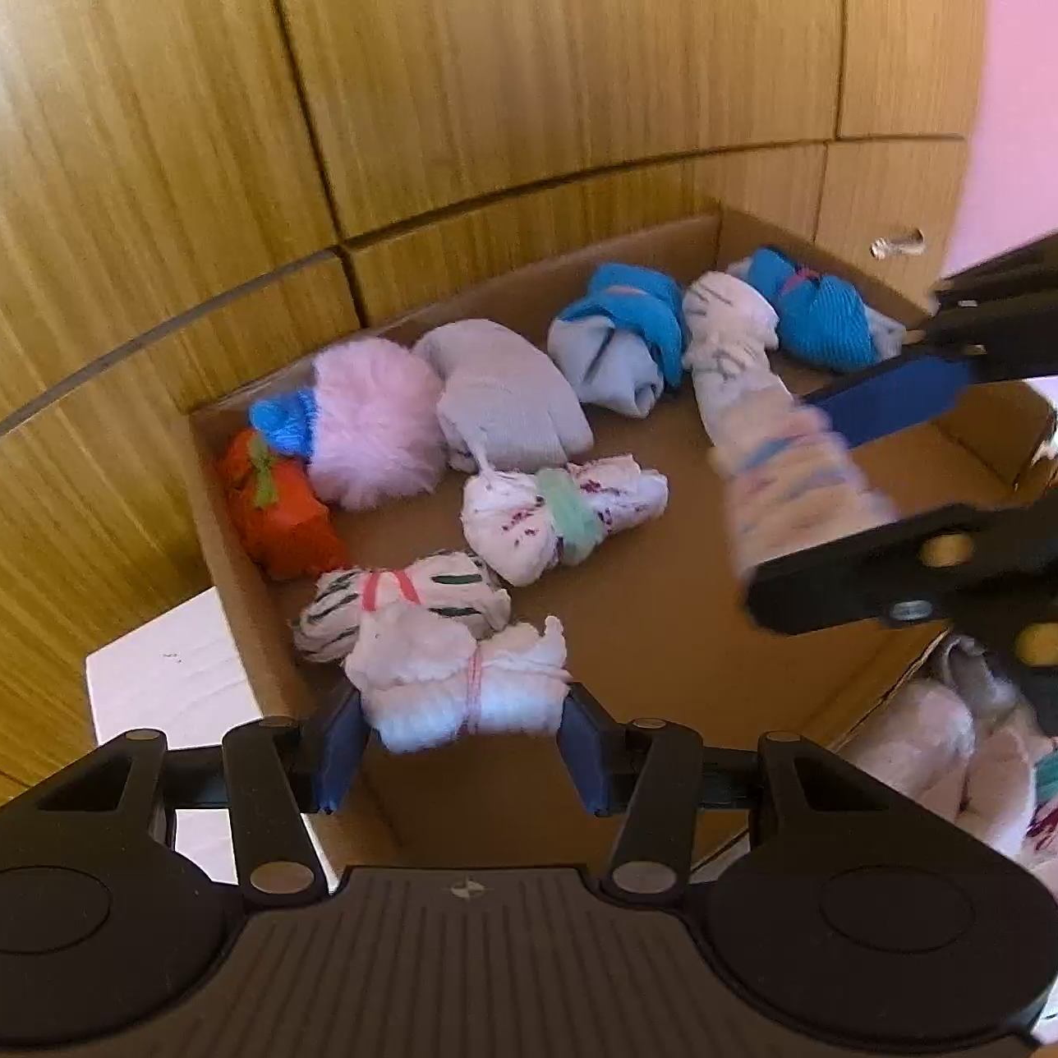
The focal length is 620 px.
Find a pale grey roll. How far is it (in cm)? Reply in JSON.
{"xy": [507, 406], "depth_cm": 20.0}
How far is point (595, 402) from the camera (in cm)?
23.8
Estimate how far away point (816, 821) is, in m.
0.07
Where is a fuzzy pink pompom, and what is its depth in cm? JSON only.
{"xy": [379, 446], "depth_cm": 21.5}
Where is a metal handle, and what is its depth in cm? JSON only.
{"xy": [913, 242], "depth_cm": 40.6}
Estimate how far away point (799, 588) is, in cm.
10.5
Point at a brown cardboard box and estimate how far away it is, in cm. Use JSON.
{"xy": [662, 636], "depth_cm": 19.5}
